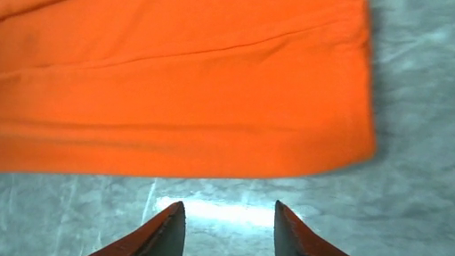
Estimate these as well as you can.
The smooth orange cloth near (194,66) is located 12.8 cm from the end effector's fingertips.
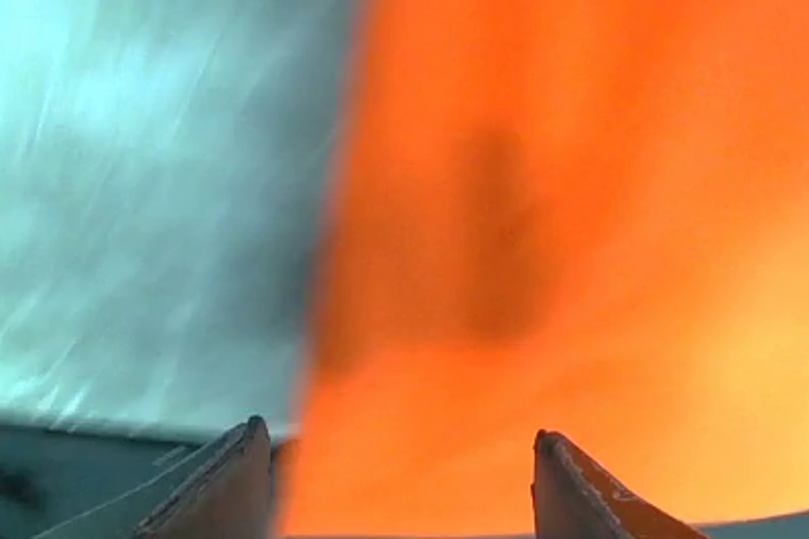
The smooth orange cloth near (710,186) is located 9.1 cm from the end effector's fingertips.
